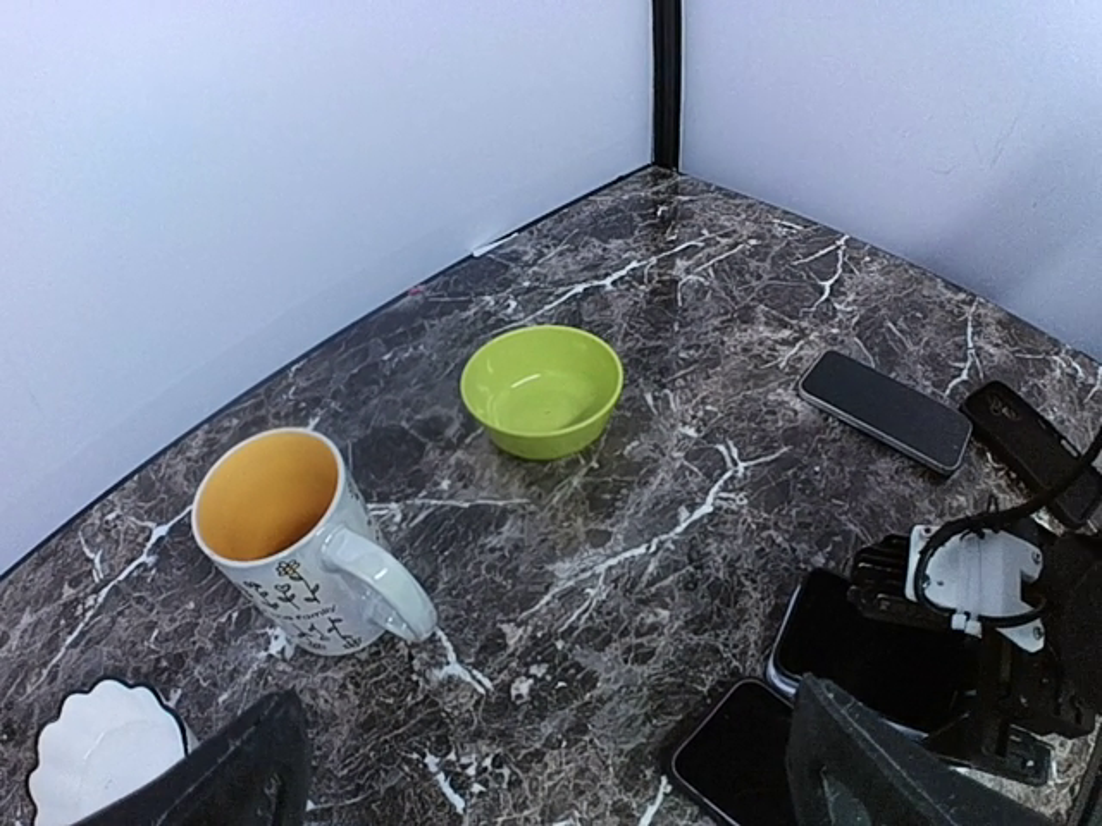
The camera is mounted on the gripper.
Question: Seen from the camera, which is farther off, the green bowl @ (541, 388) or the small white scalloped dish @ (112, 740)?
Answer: green bowl

